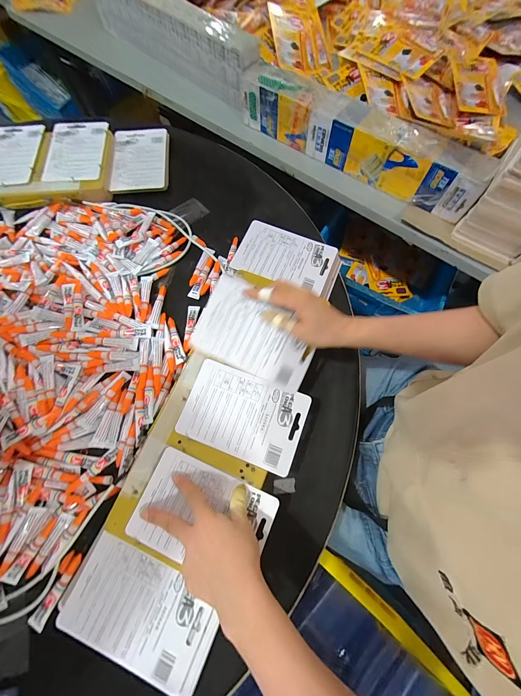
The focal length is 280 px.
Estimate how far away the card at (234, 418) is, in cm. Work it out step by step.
Edge pixels: (188, 396), (300, 439)
Physical size ≈ 16.6 cm
Apparent size = sqrt((300 - 188)^2 + (439 - 396)^2) = 120 px
Depth = focal length * physical size / apparent size = 280 * 16.6 / 120 = 38.7 cm
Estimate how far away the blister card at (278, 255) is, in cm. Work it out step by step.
Edge pixels: (237, 248), (335, 281)
Physical size ≈ 18.1 cm
Apparent size = sqrt((335 - 237)^2 + (281 - 248)^2) = 103 px
Depth = focal length * physical size / apparent size = 280 * 18.1 / 103 = 49.2 cm
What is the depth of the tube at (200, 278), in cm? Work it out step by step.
Edge pixels: (209, 256), (191, 298)
Physical size ≈ 8.2 cm
Apparent size = sqrt((209 - 191)^2 + (298 - 256)^2) = 46 px
Depth = focal length * physical size / apparent size = 280 * 8.2 / 46 = 49.9 cm
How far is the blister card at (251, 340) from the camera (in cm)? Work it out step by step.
Edge pixels: (203, 309), (311, 360)
Physical size ≈ 16.6 cm
Apparent size = sqrt((311 - 203)^2 + (360 - 309)^2) = 119 px
Depth = focal length * physical size / apparent size = 280 * 16.6 / 119 = 39.1 cm
